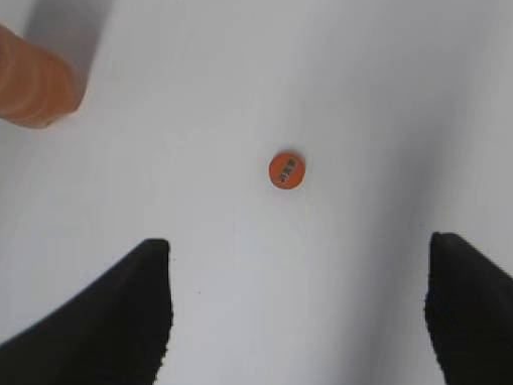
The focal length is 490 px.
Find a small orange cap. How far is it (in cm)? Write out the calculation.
Position in the image: (288, 164)
Opposite edges: (287, 152), (287, 188)
Size in pixels = 188 - 152 = 36 px
Physical size: about 2.8 cm
Depth = focal length * physical size / size in pixels = 490 * 2.8 / 36 = 38.1 cm
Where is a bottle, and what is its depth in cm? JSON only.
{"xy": [28, 86], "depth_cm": 33.2}
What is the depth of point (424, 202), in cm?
39.1
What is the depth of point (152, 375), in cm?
10.8
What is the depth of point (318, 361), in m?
0.384
